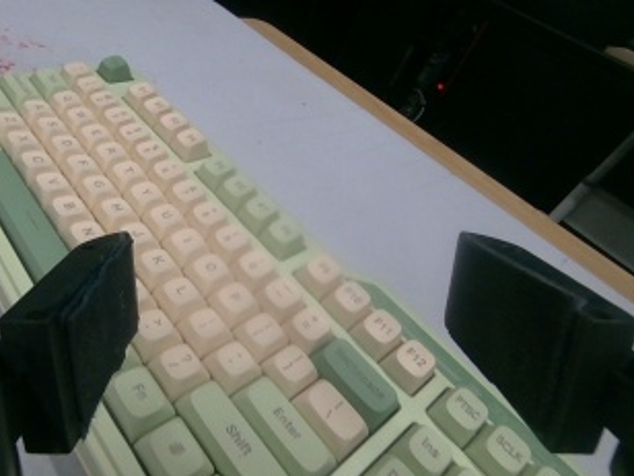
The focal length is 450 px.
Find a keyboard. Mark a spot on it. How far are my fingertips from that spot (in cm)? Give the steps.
Where the fingertips would meet: at (291, 273), depth ≈ 11.2 cm
Keyboard: at (289, 388), depth ≈ 17.2 cm
Forward = object depth - fingertip depth = 17.2 - 11.2 = 6.0 cm
Right of the fingertips ≈ 0.4 cm
Down from the fingertips ≈ 4.8 cm
Total distance = √(forward² + right² + down²) = √(6.0² + 0.4² + 4.8²) = 7.7 cm
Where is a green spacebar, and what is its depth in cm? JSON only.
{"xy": [40, 248], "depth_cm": 18.7}
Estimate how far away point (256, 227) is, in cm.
23.0
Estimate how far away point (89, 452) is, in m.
0.147
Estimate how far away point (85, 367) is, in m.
0.072
